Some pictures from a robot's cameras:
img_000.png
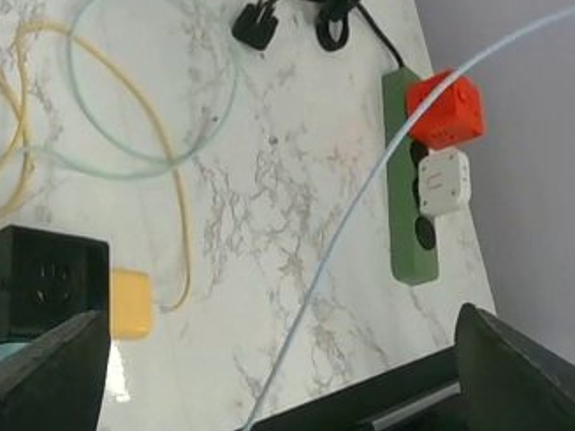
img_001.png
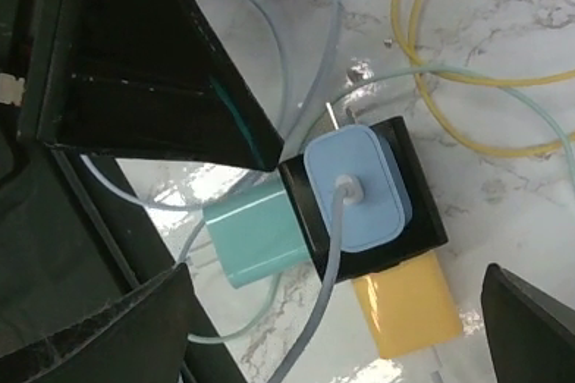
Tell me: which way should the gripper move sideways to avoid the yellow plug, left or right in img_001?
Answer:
left
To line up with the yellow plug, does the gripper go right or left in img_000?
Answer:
left
